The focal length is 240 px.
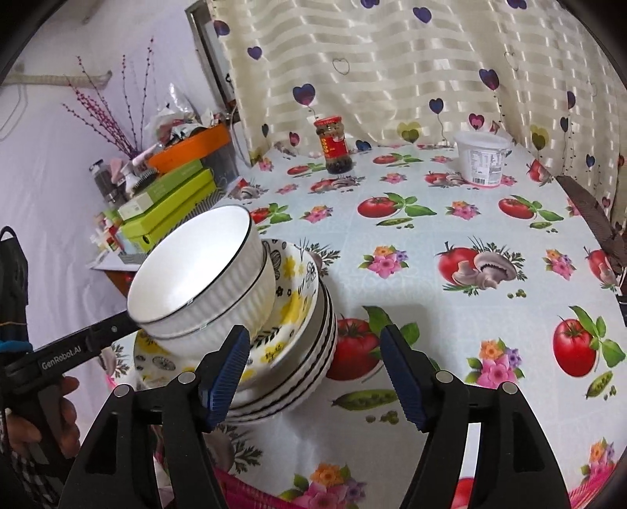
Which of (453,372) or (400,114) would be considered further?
(400,114)

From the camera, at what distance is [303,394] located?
16.0cm

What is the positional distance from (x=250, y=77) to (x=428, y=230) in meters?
0.630

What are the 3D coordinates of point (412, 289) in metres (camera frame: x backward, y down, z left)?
(-0.242, 0.025, -0.106)

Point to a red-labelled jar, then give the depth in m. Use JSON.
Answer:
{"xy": [333, 144], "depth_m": 0.497}

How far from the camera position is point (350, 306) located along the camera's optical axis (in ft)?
0.814

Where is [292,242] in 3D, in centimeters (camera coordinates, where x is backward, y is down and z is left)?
(-37.0, -3.6, 3.1)

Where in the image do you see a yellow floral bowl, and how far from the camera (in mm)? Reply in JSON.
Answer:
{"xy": [292, 313], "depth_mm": 198}

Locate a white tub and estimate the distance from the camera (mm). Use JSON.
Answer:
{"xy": [484, 162], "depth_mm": 315}

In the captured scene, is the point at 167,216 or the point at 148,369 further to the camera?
the point at 167,216

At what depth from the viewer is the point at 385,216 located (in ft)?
1.164

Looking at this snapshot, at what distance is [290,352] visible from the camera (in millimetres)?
139

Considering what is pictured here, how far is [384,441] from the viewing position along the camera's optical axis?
14.0 cm

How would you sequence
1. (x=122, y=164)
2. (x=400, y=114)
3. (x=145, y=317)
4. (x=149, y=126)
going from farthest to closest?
1. (x=122, y=164)
2. (x=149, y=126)
3. (x=400, y=114)
4. (x=145, y=317)

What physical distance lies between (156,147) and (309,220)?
630 mm

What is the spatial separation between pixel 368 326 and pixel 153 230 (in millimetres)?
517

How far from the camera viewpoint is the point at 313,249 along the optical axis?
1.121ft

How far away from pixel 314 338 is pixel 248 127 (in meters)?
0.635

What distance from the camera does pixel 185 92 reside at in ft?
1.981

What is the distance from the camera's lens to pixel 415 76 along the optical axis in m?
0.429
